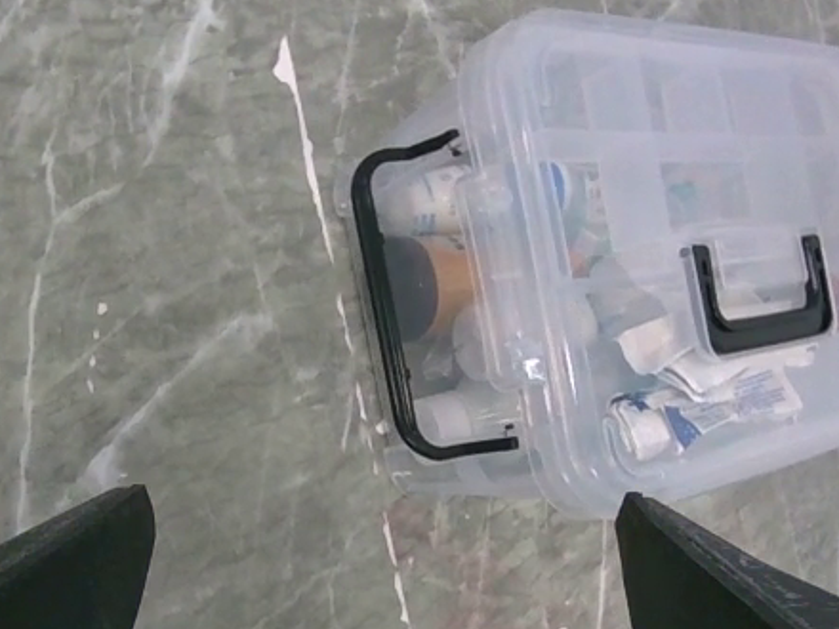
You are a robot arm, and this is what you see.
Q1. Gust hitting the lid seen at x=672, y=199 on its centre-facing side: would it move right or left in the photo?
[1] left
[2] right
A1. [2]

Q2. Is the list [the dark handle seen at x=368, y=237, the lid] already sorted by image x from smallest to largest, with x growing rightward?
[1] yes
[2] no
A2. [1]

